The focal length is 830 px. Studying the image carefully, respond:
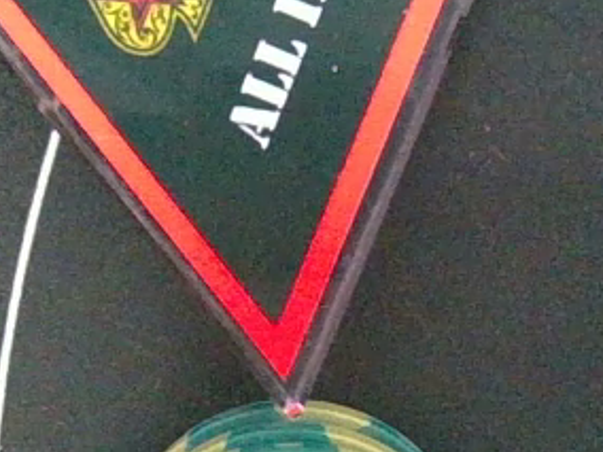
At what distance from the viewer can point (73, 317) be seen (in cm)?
9.2

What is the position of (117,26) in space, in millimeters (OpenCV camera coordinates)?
(-17, -19, 79)

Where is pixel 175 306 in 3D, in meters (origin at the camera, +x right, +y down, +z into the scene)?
(-0.014, 0.009, 0.092)

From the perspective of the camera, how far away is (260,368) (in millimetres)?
83

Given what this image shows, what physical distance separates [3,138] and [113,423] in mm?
34

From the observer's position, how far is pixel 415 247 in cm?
9.3

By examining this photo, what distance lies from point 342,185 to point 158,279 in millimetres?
24

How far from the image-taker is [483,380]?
9.5cm

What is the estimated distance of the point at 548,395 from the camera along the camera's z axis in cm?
9.5

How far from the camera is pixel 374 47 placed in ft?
0.27

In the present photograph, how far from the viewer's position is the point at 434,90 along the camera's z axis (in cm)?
8.3

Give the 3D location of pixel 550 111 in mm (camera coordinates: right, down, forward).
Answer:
(27, -12, 93)

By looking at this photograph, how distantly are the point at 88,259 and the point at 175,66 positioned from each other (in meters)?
0.03

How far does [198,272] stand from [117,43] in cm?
2.3

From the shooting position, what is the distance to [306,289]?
0.08 metres

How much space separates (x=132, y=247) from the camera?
3.60 inches

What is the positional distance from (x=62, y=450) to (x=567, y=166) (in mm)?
65
